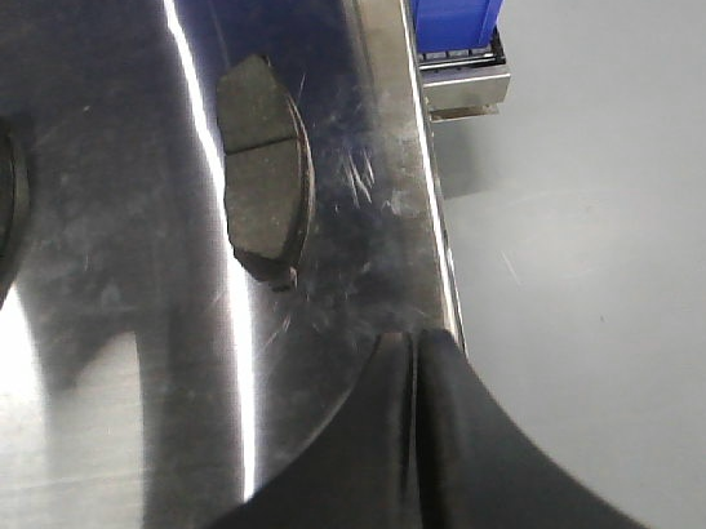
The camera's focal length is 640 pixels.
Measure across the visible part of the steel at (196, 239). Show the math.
True size ≈ 18.7 cm
Endpoints: (22, 239), (444, 239)
Size in the image = 444 − 22 = 422 px
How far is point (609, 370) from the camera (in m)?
1.070
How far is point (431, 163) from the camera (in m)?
0.294
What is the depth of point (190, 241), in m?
0.277
